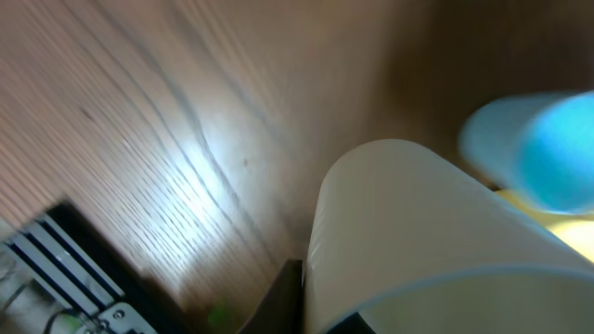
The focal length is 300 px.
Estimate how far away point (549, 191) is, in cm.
20.7
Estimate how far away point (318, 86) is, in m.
0.27
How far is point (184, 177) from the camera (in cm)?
28.4
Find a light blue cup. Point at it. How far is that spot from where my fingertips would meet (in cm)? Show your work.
Where the fingertips would meet: pixel (296, 274), depth ~ 9.5 cm
Light blue cup: pixel (548, 152), depth ~ 20.2 cm
Ahead = object depth - fingertip depth = 20.2 - 9.5 = 10.7 cm
Right of the fingertips ~ 17.0 cm
Down from the fingertips ~ -4.4 cm
Straight-line distance = sqrt(ahead**2 + right**2 + down**2) = sqrt(10.7**2 + 17.0**2 + (-4.4)**2) = 20.6 cm
